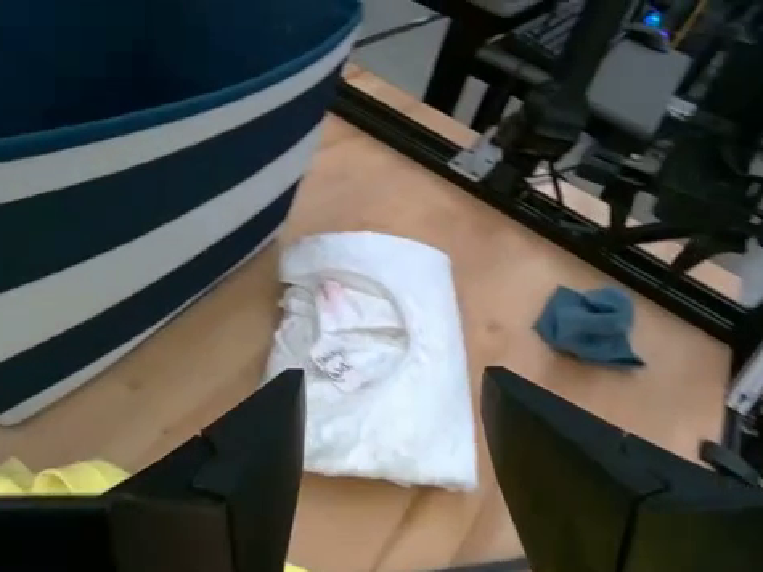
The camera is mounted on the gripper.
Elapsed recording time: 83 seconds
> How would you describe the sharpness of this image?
Somewhat soft and slightly blurry
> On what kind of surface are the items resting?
A light brown, wood-like surface
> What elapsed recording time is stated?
83 seconds
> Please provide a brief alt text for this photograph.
A robot gripper is positioned above a folded white garment, with a striped container and other fabric items nearby.
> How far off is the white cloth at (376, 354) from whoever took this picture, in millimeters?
451
